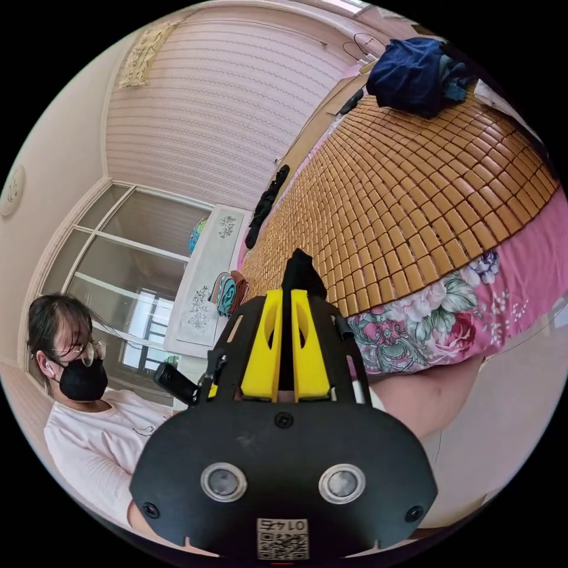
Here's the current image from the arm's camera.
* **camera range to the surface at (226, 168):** 152.0 cm.
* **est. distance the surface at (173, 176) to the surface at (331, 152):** 200.7 cm.
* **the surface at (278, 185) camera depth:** 109.4 cm.
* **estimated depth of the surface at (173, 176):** 146.1 cm.
